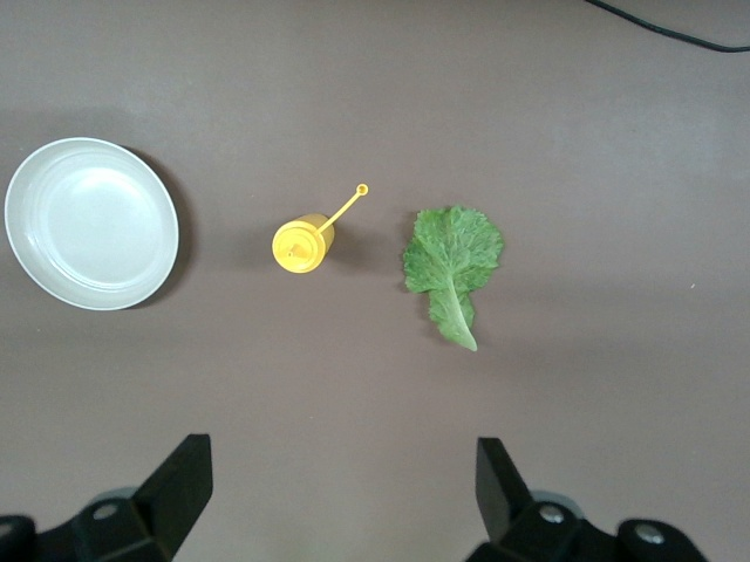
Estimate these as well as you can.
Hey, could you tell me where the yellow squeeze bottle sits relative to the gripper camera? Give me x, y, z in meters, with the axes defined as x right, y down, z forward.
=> (-0.065, -0.037, 0.396)
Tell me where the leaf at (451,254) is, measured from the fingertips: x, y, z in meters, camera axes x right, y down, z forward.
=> (0.097, -0.093, 0.368)
